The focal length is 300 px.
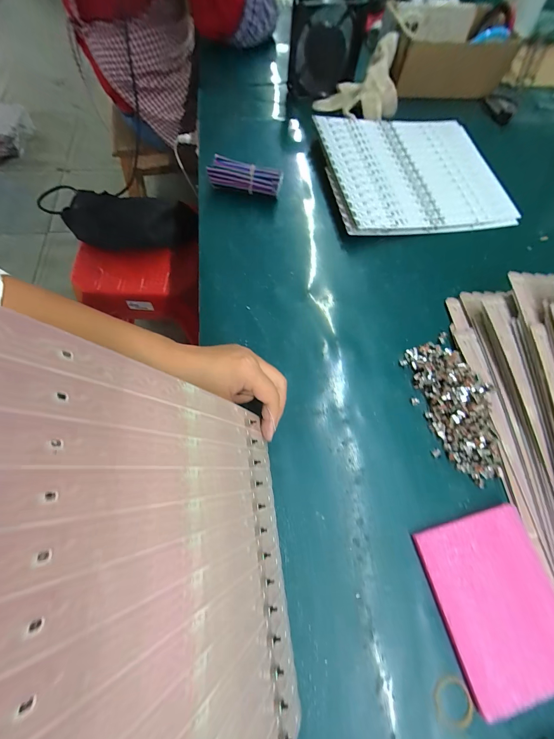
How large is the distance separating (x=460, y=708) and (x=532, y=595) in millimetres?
115

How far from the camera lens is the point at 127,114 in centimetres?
76.8

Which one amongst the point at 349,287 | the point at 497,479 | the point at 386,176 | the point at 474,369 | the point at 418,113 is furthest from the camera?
the point at 418,113

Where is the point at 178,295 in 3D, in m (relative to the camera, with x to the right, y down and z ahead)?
(-0.220, -0.166, 0.665)

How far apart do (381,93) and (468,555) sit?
67.4cm

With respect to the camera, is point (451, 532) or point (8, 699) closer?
point (8, 699)

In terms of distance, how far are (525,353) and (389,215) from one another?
25.3 cm

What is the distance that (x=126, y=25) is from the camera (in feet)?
2.139

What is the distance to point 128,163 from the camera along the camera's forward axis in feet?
2.941

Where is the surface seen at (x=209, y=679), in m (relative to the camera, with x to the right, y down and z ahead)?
(-0.032, 0.149, 0.143)

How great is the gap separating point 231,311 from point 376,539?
299 millimetres

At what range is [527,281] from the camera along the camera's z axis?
14.30 inches

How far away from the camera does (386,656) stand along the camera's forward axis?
10.25 inches

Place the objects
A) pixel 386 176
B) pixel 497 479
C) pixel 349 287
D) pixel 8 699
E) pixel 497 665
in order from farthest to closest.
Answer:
pixel 386 176
pixel 349 287
pixel 497 479
pixel 497 665
pixel 8 699

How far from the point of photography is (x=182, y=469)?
164mm

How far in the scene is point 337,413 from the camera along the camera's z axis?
338 mm

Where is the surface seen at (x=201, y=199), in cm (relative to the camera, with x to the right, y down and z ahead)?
(-11.2, -25.2, 44.1)

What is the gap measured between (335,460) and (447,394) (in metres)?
0.149

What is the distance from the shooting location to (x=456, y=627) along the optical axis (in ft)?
0.869

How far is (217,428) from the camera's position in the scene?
0.695ft

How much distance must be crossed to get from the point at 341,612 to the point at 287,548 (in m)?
0.070

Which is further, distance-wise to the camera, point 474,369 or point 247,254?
point 247,254

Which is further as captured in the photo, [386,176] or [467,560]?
[386,176]
